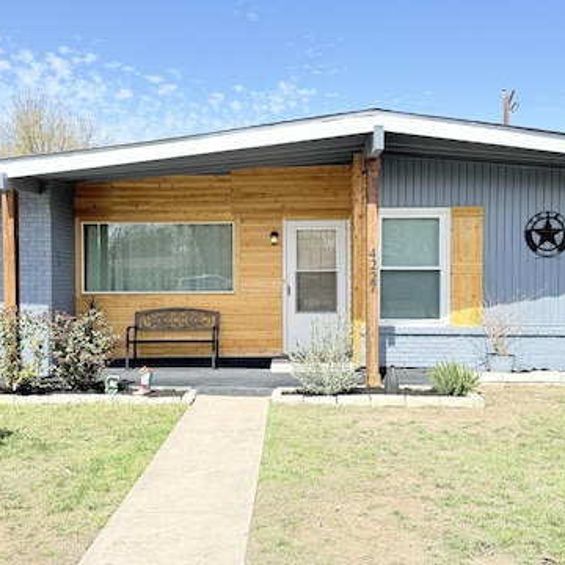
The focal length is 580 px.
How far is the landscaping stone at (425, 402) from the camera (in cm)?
586.7
